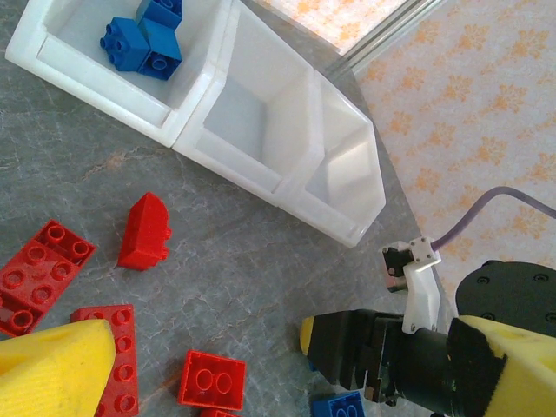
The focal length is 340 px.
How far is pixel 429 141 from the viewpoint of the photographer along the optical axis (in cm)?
69.4

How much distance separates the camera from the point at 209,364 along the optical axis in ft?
0.78

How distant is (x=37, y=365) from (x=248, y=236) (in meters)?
0.27

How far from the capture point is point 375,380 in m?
0.24

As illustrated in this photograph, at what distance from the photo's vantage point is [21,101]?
0.790 feet

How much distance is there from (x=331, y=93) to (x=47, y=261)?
0.35m

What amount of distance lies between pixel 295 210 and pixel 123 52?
0.21 m

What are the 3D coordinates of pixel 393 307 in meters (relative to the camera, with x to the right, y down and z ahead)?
(0.167, 0.137, 0.471)

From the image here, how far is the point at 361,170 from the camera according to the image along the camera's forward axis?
17.34 inches

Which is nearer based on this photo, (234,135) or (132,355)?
(132,355)

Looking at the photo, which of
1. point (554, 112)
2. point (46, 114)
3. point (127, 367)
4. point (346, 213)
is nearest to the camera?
point (127, 367)

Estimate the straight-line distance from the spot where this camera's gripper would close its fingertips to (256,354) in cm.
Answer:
21.6

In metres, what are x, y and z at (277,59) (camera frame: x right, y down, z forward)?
(0.004, -0.175, 0.397)

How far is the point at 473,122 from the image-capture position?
640mm

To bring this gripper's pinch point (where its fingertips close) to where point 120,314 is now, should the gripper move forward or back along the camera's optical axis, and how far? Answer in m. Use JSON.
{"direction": "forward", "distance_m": 0.117}

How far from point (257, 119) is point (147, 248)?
0.25 metres

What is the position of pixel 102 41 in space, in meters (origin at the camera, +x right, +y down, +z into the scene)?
(-0.151, -0.149, 0.300)

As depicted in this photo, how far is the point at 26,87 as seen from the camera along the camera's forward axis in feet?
0.81

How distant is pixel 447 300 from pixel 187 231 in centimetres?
52.8

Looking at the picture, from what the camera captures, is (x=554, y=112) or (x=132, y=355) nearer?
(x=132, y=355)

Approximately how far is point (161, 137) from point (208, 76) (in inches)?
2.43

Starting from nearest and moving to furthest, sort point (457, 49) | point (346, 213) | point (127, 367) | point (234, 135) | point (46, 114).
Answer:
1. point (127, 367)
2. point (46, 114)
3. point (234, 135)
4. point (346, 213)
5. point (457, 49)

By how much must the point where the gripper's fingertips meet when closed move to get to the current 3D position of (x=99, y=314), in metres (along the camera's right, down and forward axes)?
(-0.105, 0.027, 0.107)

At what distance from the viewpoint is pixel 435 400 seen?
23.4 centimetres

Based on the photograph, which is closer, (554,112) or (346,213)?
(346,213)

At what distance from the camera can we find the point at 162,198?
288 mm

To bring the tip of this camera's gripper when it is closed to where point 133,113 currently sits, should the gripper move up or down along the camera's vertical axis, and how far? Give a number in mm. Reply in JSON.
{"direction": "up", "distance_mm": 108}
